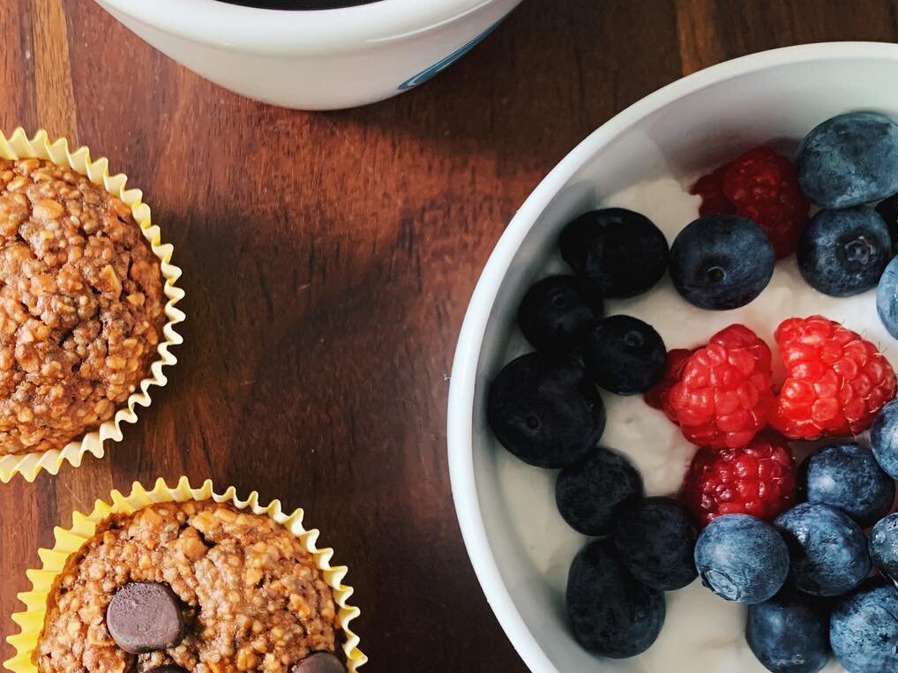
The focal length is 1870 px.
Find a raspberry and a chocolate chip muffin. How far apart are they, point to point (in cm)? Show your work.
Raspberry: pixel (829, 381), depth ~ 25.9 cm
Chocolate chip muffin: pixel (191, 656), depth ~ 26.2 cm
Difference in the image plane ~ 9.6 cm
Depth difference = 26.2 - 25.9 = 0.3 cm
Straight-line distance = sqrt(difference in the image plane**2 + depth difference**2) = sqrt(9.6**2 + 0.3**2) = 9.6 cm
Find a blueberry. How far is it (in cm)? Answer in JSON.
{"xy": [610, 605], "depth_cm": 26.2}
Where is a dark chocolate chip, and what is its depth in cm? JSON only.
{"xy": [145, 616], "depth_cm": 26.1}
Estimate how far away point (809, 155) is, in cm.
26.3
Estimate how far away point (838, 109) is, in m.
0.263
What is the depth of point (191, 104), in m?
0.284
